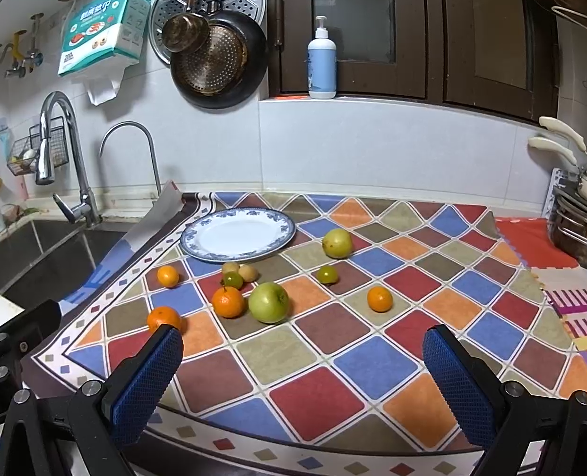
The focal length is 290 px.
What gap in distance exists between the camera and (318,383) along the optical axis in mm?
266

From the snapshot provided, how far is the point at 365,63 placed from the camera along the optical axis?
555 mm

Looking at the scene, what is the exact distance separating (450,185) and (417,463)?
22.56 inches

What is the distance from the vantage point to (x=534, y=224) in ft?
1.743

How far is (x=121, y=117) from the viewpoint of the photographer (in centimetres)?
62.9

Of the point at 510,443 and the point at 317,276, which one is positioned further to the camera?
the point at 317,276

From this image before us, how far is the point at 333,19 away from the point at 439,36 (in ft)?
0.815

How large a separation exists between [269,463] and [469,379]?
200mm

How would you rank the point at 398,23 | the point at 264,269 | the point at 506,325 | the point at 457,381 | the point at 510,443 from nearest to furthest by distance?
the point at 510,443
the point at 457,381
the point at 506,325
the point at 264,269
the point at 398,23

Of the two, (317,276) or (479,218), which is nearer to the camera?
(317,276)

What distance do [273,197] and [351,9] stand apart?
488mm

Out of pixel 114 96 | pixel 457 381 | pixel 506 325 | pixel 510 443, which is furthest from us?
pixel 114 96

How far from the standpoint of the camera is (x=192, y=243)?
515mm

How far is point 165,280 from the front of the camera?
399mm

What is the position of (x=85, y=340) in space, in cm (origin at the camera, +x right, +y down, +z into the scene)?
(-27.9, 13.7, 30.0)

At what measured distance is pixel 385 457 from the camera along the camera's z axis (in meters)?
0.184

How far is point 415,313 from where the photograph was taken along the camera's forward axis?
0.349 metres

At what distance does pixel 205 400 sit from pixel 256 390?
5.3 cm

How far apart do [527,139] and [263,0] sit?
665 mm

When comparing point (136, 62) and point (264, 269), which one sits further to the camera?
point (136, 62)

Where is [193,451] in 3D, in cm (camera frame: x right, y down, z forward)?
(-8.9, 18.5, 19.3)

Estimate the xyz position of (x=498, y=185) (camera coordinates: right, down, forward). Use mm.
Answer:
(483, -125, 558)

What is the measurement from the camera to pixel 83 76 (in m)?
0.489
